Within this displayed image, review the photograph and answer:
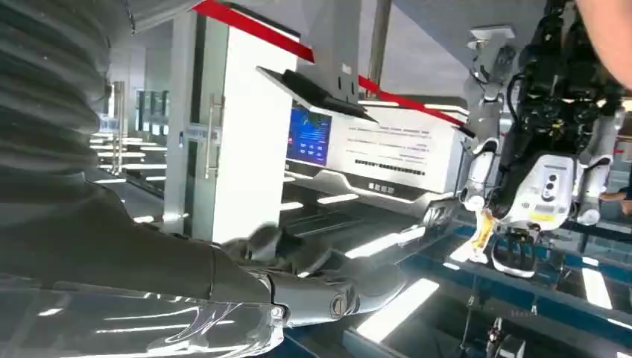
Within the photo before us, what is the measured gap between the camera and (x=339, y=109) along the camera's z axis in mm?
1165

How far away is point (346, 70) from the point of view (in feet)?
3.883
